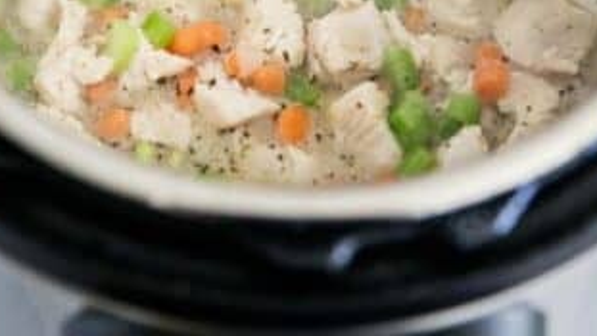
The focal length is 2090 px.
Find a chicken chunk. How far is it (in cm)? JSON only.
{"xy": [70, 62], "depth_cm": 61.3}
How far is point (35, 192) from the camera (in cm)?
47.2
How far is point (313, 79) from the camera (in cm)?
62.2
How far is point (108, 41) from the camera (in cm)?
62.5
